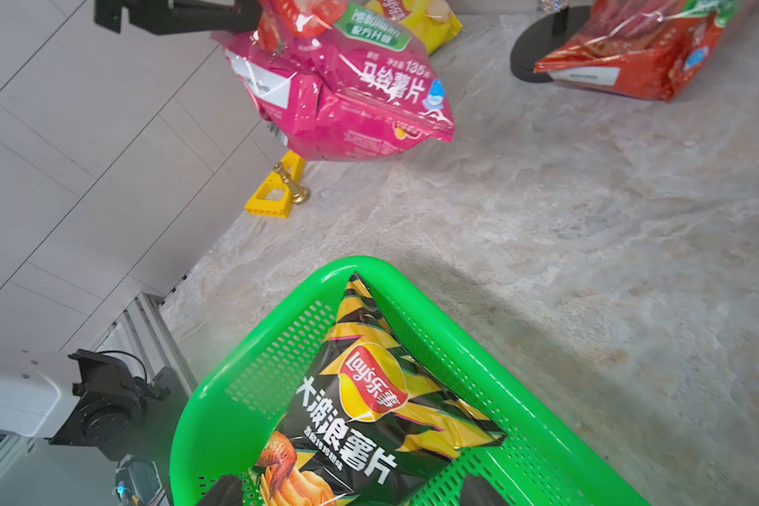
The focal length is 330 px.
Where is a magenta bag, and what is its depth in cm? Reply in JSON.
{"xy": [333, 69], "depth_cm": 25.5}
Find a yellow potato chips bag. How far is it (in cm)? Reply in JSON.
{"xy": [416, 7], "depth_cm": 52.8}
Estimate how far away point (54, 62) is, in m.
0.447
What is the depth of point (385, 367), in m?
0.251
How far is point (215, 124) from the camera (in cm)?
59.8
